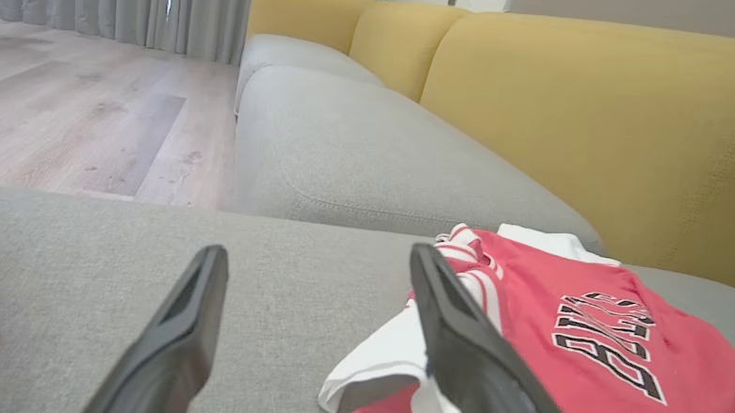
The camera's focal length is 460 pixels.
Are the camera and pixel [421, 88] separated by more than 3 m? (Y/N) N
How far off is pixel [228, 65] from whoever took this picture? 3.26 m
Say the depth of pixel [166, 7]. 3.16 m
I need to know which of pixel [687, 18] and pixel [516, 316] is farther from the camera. pixel [687, 18]
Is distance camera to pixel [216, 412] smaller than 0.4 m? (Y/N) Y
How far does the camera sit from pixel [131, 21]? 3.12 m
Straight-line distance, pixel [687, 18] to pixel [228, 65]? 2.80 m
